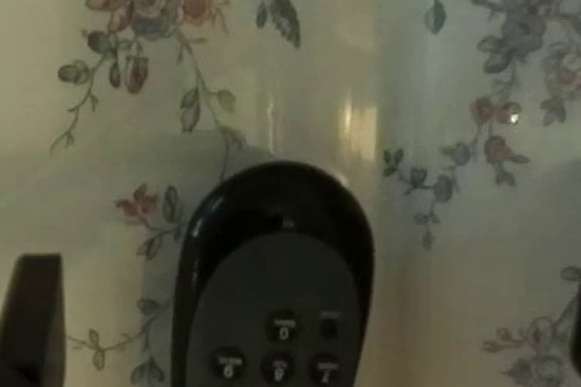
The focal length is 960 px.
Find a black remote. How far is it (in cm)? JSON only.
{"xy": [278, 247], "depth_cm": 22.6}
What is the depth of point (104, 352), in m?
0.26
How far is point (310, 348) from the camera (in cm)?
23.2
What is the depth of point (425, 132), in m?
0.27
